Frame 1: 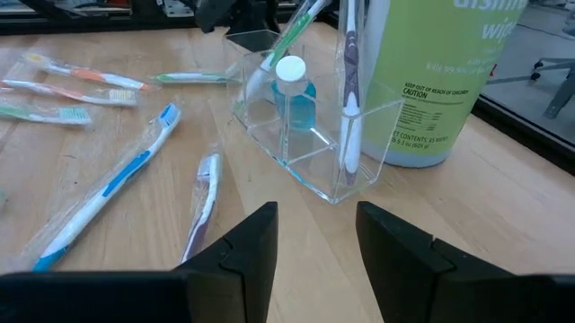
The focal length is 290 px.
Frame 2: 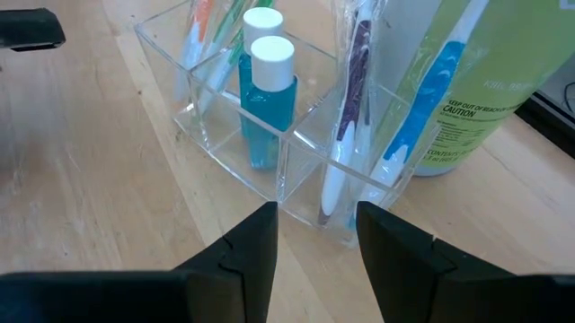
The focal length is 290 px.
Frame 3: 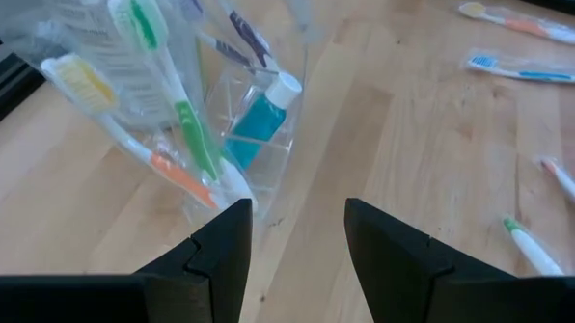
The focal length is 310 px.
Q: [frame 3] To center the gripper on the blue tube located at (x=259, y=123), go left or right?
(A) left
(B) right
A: (A) left
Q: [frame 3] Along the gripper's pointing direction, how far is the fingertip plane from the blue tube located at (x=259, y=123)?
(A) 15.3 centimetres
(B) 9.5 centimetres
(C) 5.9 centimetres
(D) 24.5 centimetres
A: (A) 15.3 centimetres
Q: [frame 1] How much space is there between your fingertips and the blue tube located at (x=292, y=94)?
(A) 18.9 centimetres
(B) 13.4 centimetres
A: (B) 13.4 centimetres
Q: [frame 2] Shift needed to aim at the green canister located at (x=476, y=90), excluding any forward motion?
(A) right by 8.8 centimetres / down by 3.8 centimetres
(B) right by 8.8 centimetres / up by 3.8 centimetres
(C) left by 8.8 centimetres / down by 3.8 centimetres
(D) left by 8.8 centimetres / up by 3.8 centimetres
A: (B) right by 8.8 centimetres / up by 3.8 centimetres
